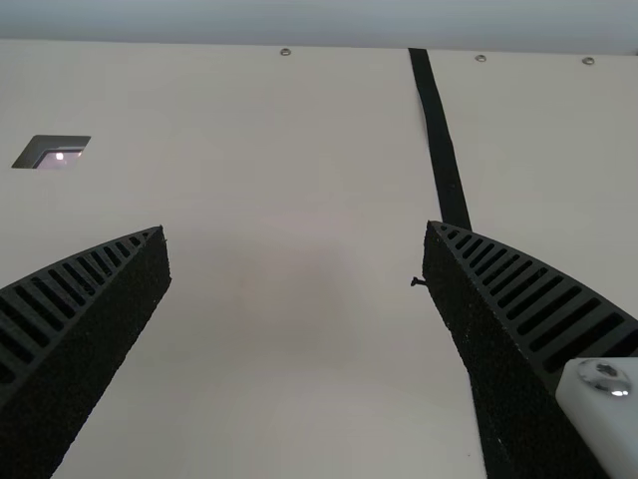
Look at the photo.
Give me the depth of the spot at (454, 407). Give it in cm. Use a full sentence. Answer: Seen from the camera, the spot at (454, 407) lies at a depth of 25.8 centimetres.
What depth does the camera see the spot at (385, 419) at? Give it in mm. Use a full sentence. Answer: The camera sees the spot at (385, 419) at a depth of 253 millimetres.
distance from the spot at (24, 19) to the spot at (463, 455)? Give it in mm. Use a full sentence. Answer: The direct distance between the spot at (24, 19) and the spot at (463, 455) works out to 759 millimetres.
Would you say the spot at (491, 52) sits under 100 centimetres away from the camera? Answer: yes
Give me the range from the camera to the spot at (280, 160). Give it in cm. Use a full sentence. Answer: The spot at (280, 160) appears at a camera distance of 39.8 centimetres.
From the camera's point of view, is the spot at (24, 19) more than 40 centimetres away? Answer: yes
